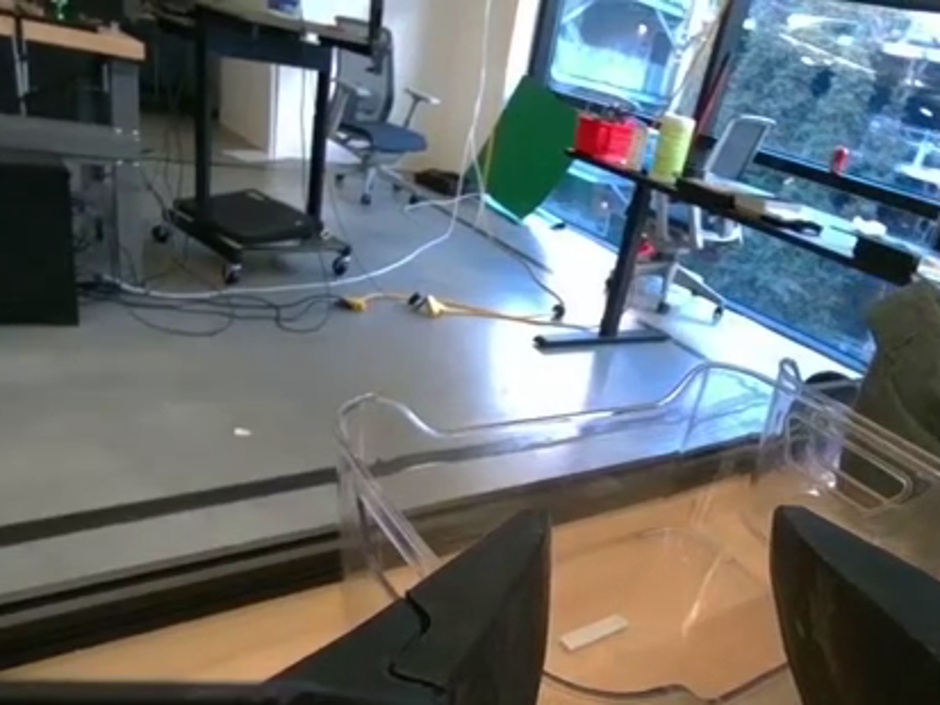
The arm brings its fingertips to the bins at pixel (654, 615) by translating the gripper 3 centimetres right, 17 centimetres down and 22 centimetres forward.
